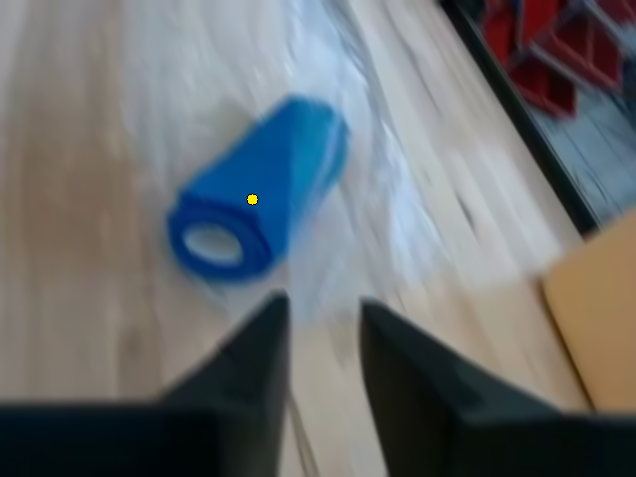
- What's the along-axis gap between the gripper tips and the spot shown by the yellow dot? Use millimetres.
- 48 mm
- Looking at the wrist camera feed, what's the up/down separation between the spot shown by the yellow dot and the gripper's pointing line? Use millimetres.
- Up by 17 mm
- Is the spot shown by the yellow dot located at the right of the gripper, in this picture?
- No
